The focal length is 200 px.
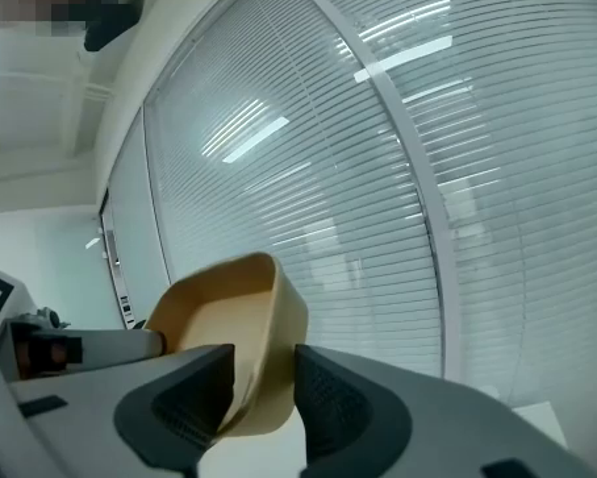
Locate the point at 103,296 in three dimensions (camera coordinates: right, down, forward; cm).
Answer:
(-247.7, 71.6, 175.8)

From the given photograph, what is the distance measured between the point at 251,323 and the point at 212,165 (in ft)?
2.170

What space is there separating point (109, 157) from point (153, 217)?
1253 mm

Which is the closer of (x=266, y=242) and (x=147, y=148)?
(x=266, y=242)

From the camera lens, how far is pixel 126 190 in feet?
3.677

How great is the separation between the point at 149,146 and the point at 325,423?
134.3 centimetres

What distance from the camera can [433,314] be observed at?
37.8 cm

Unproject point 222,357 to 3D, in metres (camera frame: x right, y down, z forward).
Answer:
(-0.038, 0.061, 0.087)

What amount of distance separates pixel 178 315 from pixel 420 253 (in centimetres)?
43.6

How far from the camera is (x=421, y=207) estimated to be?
14.80 inches

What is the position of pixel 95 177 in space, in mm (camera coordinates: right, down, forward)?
(-2618, -883, 1774)

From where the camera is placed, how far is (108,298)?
1.812 meters

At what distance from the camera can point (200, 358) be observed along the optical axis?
78 mm

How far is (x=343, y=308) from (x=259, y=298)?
379 mm

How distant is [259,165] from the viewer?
550 mm

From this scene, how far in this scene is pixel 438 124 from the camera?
0.330m

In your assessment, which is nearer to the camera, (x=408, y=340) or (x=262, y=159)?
(x=408, y=340)

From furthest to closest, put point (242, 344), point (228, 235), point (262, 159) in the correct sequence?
point (228, 235)
point (262, 159)
point (242, 344)

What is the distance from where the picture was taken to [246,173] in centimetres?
57.6

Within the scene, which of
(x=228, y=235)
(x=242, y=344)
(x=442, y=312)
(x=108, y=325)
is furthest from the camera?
(x=108, y=325)

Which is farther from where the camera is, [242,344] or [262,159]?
[262,159]

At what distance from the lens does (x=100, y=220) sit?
192.3 centimetres

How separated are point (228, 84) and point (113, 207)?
5.358 ft
